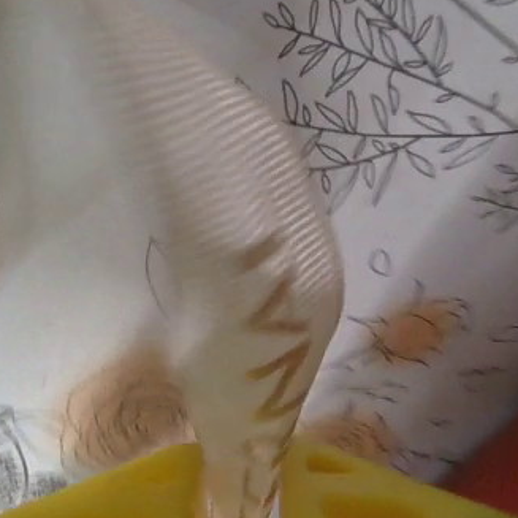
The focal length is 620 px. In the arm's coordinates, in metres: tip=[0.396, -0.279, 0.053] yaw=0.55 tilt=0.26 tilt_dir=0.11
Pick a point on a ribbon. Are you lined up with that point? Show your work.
Ribbon: at (236, 227)
Going straight down, the gripper lands at: (203, 356)
Offset right in the image ≈ 0.006 m
Offset up in the image ≈ 0.027 m
Image right, in the arm's axes = (cos(yaw), sin(yaw)) = (cos(0.55), sin(0.55)) = (0.853, 0.523)
Image up, in the arm's axes = (-sin(yaw), cos(yaw)) = (-0.523, 0.853)
Move = offset right × image right + offset up × image up = 0.006 × (0.853, 0.523) + 0.027 × (-0.523, 0.853) = (-0.009, 0.026) m
New position = tip + move = (0.396, -0.279) + (-0.009, 0.026) = (0.387, -0.253) m
Length of the move = √((-0.009)² + 0.026²) = 0.028 m
Lined up (within 0.02 m)? 0.028 ≥ 0.02, so no
